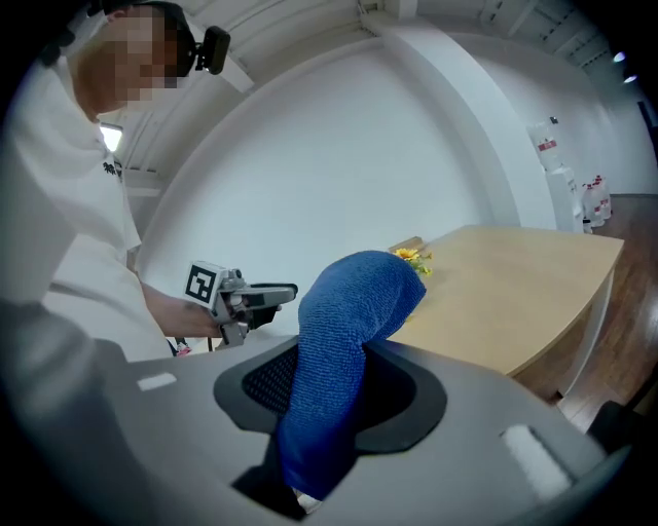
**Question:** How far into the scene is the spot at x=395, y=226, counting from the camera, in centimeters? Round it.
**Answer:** about 104 cm

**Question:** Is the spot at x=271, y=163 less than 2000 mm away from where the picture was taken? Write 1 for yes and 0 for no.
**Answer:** 1

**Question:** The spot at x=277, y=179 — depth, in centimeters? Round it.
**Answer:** about 114 cm

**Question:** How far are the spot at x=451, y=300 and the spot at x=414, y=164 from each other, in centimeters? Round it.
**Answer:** about 99 cm

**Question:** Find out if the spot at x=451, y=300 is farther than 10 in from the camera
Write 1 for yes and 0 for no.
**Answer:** 1

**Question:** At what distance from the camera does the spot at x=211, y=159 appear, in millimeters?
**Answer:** about 1220 mm

